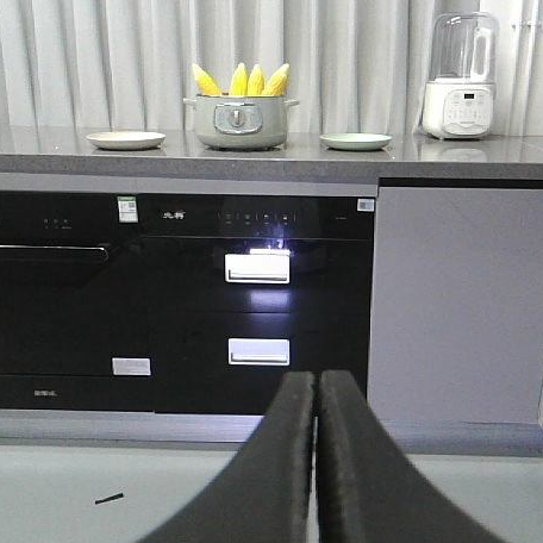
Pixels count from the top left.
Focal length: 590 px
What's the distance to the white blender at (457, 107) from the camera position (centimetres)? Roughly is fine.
It's about 175 cm away.

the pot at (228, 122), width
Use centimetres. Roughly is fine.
That'd be about 12 cm.

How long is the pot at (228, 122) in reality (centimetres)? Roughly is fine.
close to 24 cm

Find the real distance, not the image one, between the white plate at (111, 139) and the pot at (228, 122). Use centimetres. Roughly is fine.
Roughly 30 cm in a straight line.

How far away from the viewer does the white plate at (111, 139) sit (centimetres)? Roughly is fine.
That's 149 cm.

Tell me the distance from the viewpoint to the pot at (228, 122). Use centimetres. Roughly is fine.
Estimated at 146 cm.

